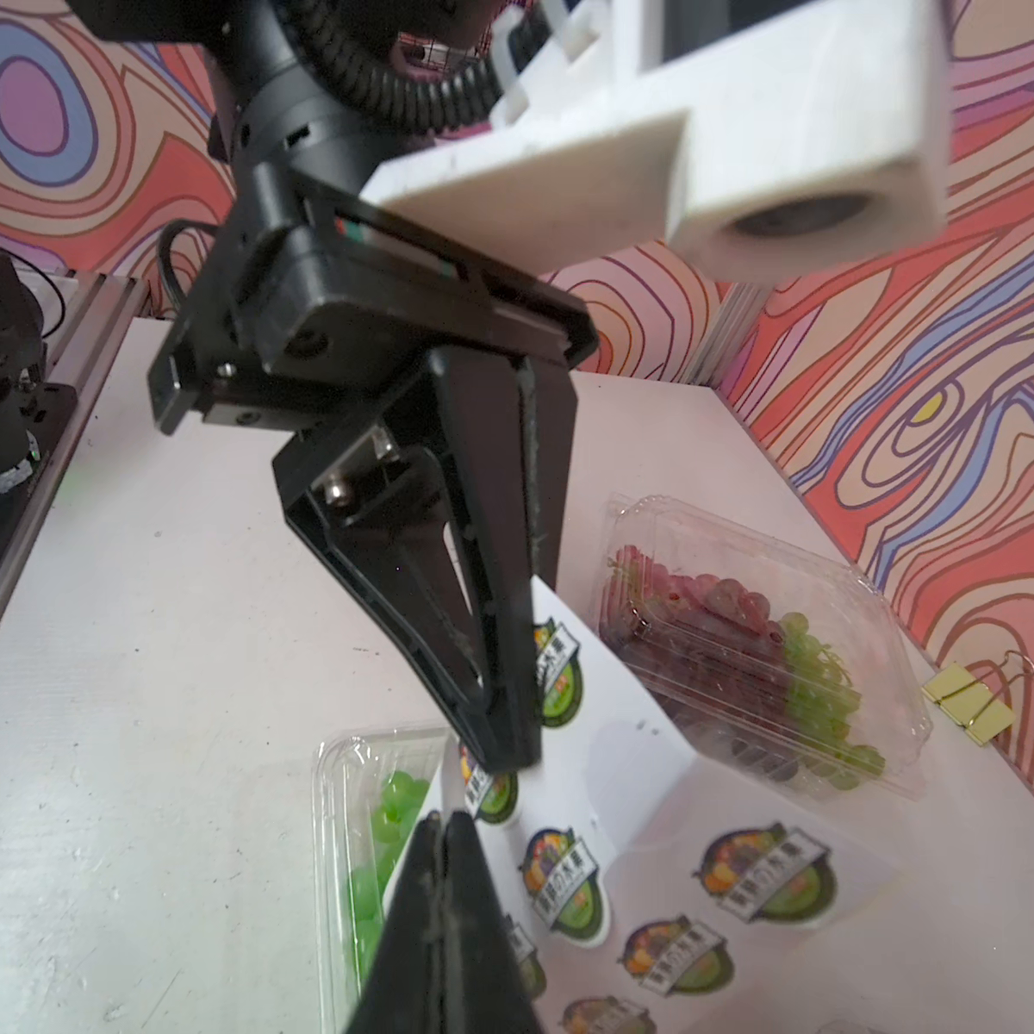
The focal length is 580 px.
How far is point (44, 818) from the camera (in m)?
0.28
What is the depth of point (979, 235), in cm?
52.8
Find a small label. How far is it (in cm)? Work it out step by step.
Location: (797, 852)
Edges: (730, 912), (812, 838)
Size in pixels = sqrt((812 - 730)^2 + (912 - 838)^2) = 110 px
Real size ≈ 2.1 cm
Depth = focal length * real size / size in pixels = 580 * 2.1 / 110 = 11.1 cm
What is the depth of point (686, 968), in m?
0.12
